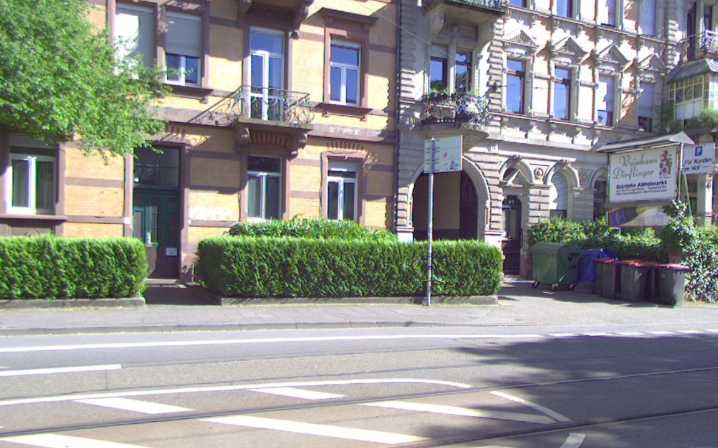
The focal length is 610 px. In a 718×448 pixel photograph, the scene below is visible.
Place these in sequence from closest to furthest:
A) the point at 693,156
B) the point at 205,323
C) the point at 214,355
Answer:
1. the point at 214,355
2. the point at 205,323
3. the point at 693,156

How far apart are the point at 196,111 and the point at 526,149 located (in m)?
11.8

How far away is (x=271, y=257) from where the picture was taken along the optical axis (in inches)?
511

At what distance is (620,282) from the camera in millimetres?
16976

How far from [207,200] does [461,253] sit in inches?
304

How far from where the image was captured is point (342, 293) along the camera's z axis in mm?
13611

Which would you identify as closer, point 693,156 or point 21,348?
point 21,348

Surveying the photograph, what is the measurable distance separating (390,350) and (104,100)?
7.77m

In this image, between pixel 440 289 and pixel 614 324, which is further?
pixel 440 289

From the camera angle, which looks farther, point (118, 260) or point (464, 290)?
point (464, 290)

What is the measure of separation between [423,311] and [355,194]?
26.7ft

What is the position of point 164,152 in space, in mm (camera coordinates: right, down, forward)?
(-6631, -2349, 21220)

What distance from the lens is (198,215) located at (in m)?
17.8

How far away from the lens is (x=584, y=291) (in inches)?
687

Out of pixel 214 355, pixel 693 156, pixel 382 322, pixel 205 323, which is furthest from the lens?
pixel 693 156

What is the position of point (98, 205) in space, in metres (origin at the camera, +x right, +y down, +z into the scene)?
(-7.01, -0.47, 16.72)

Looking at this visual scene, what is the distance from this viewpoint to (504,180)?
22315 millimetres

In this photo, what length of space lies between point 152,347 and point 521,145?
17.4 metres

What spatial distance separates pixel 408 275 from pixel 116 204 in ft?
27.6

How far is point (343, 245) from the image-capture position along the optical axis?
13527mm

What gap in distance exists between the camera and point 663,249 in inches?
686

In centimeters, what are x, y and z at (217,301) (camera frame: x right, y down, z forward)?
(-292, 153, 1266)

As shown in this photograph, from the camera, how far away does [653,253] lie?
17.9 meters
